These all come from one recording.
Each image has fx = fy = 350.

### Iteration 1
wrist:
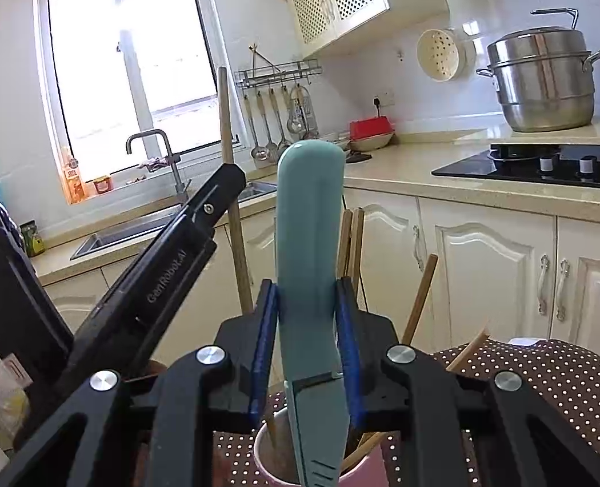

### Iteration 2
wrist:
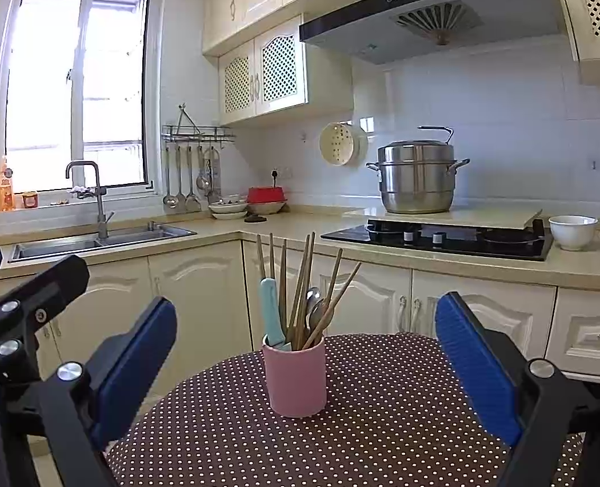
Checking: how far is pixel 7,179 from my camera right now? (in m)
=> 1.228 metres
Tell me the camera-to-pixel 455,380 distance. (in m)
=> 0.487 metres
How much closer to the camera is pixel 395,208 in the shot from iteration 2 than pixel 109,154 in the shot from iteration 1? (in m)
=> 0.331 metres
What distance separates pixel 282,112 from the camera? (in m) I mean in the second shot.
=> 1.690 metres
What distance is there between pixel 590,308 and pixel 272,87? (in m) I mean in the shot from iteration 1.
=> 1.594 metres
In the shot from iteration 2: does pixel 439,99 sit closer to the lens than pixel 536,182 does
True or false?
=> False
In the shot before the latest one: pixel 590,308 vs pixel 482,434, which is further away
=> Pixel 590,308
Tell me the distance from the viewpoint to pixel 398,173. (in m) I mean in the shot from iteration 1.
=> 1.013 metres
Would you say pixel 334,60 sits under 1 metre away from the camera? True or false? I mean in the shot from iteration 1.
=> False
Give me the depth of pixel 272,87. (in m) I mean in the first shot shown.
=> 1.613 metres
